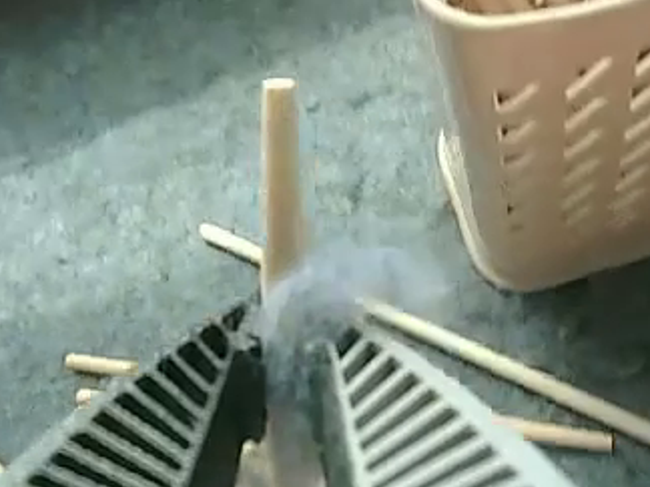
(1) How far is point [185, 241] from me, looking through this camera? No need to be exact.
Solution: Relative to the camera, point [185, 241] sits at a depth of 0.35 metres.
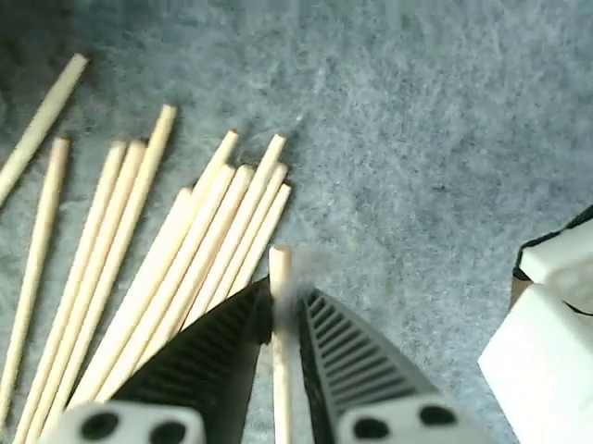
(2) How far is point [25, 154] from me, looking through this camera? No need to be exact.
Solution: Relative to the camera, point [25, 154] sits at a depth of 0.15 metres.
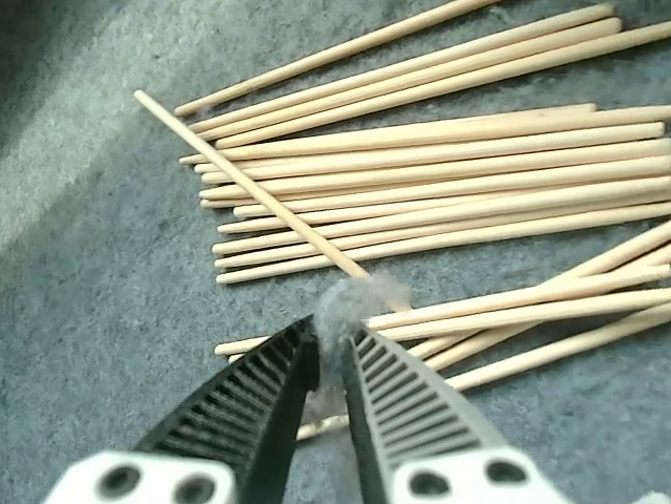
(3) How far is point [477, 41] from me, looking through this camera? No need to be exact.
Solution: Relative to the camera, point [477, 41] sits at a depth of 0.18 metres.
